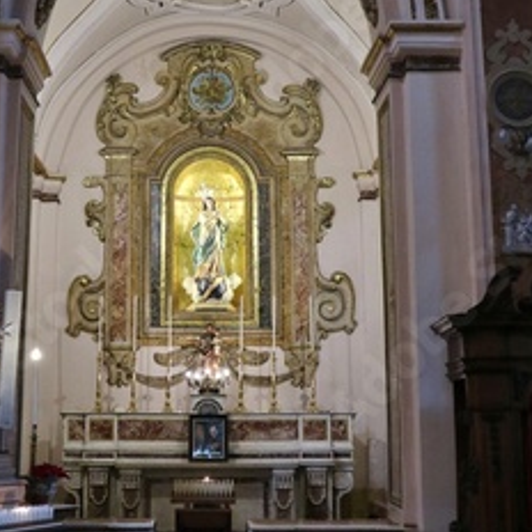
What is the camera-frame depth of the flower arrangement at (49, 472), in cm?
836.3
